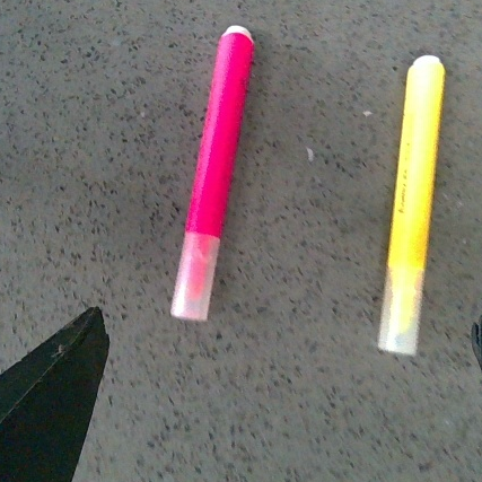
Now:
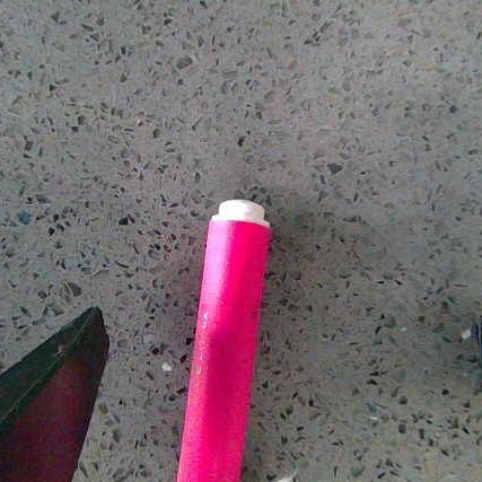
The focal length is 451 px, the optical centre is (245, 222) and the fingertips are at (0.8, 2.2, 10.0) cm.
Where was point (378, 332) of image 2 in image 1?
[315, 109]
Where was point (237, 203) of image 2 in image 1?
[238, 27]
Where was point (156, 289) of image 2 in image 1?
[188, 81]
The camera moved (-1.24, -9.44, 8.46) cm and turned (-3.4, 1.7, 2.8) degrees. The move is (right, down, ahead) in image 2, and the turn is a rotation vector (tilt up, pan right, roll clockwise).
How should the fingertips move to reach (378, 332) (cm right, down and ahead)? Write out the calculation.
Same point in image 1: (315, 109)
Lens distortion: small
With the camera's turn undone = (315, 109) rotated by (3.4, -1.7, -2.8) degrees = (296, 78)
Disparity in y = 78 - 332 = -254 px
Pixels from centre = 78 - 222 = -144 px
Depth = (focal length * move down - pixels from centre * move ahead) / disparity = (451 * (-9.44) - (-144) * 8.46) / (-254) = (-4257.44 - (-1218.24)) / (-254) = -3039.2 / (-254) = 12.0 cm
Right of the camera = (x - centre x) * depth / focal length = (378 - 245) * 12.0 / 451 = 3.5 cm
Down from the camera = (y - centre y) * depth / focal length = (332 - 222) * 12.0 / 451 = 2.9 cm
Offset = (right, down, depth) - fingertips = (3.5, 2.9, 12.0) - (0.8, 2.2, 10.0) = (2.7, 0.7, 2.0) cm
Would the fingertips close on that exact spot? maybe
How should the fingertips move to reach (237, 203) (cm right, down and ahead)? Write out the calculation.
Same point in image 1: (238, 27)
Lens distortion: small
With the camera's turn undone = (238, 27) rotated by (3.4, -1.7, -2.8) degrees = (214, -5)
Disparity in y = -5 - 203 = -208 px
Pixels from centre = -5 - 222 = -227 px
Depth = (focal length * move down - pixels from centre * move ahead) / disparity = (451 * (-9.44) - (-227) * 8.46) / (-208) = (-4257.44 - (-1920.42)) / (-208) = -2337.02 / (-208) = 11.2 cm
Right of the camera = (x - centre x) * depth / focal length = (237 - 245) * 11.2 / 451 = -0.2 cm
Down from the camera = (y - centre y) * depth / focal length = (203 - 222) * 11.2 / 451 = -0.5 cm
Offset = (right, down, depth) - fingertips = (-0.2, -0.5, 11.2) - (0.8, 2.2, 10.0) = (-1.0, -2.7, 1.2) cm
Would the fingertips close on that exact spot? no
